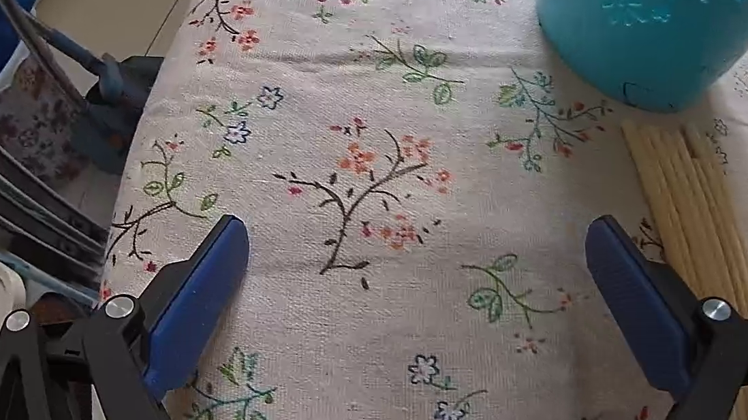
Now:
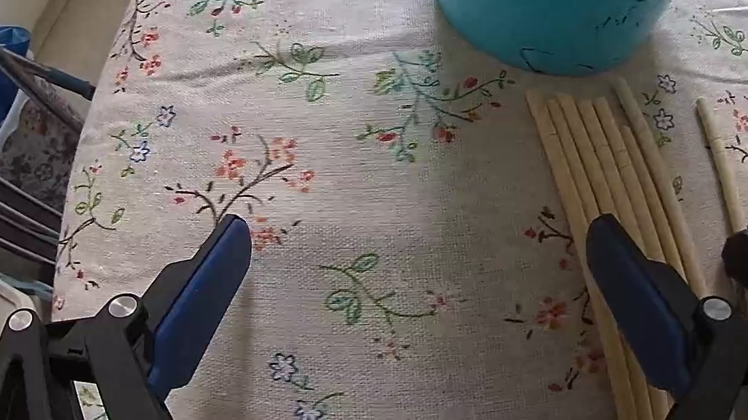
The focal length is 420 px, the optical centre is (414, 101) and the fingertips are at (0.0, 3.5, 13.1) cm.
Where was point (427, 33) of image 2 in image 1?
[539, 56]
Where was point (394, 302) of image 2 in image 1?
[531, 299]
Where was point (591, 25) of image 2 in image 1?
[693, 72]
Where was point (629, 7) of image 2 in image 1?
[721, 62]
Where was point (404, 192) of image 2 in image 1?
[533, 199]
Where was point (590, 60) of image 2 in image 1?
[676, 101]
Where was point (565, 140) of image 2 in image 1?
[656, 166]
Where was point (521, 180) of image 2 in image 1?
[624, 196]
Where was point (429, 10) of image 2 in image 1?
[536, 36]
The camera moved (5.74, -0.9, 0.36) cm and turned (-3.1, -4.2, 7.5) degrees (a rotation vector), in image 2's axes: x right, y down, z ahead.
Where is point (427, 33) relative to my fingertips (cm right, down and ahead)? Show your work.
Same point in image 1: (539, 56)
Lens distortion: small
Corrected for the turn = (539, 56) rotated by (3.1, 4.2, -7.5) degrees = (566, 13)
Disparity in x = 566 − 427 = 139 px
Pixels from centre = 566 − 414 = 152 px
Depth = (focal length × move right − pixels from centre × move ahead) ÷ disparity = (420 × 5.74 − 152 × 0.36) ÷ 139 = (2410.8 − 54.72) ÷ 139 = 2356.08 ÷ 139 = 17.0 cm
Right of the camera = (x − centre x) × depth ÷ focal length = (427 − 414) × 17.0 ÷ 420 = 0.5 cm
Down from the camera = (y − centre y) × depth ÷ focal length = (33 − 101) × 17.0 ÷ 420 = -2.8 cm
Offset = (right, down, depth) − fingertips = (0.5, -2.8, 17.0) − (0.0, 3.5, 13.1) = (0.5, -6.3, 3.9) cm
If I closed now, would that point be between the fingertips? no
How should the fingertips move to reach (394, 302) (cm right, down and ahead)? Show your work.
Same point in image 1: (531, 299)
Lens distortion: too large to triangulate
Depth ≈ 11.1 cm
Right of the camera ≈ -0.6 cm
Down from the camera ≈ 5.8 cm
Offset = (right, down, depth) − fingertips = (-0.6, 5.8, 11.1) − (0.0, 3.5, 13.1) = (-0.6, 2.3, -2.0) cm
If I closed now, would that point be between the fingertips? maybe
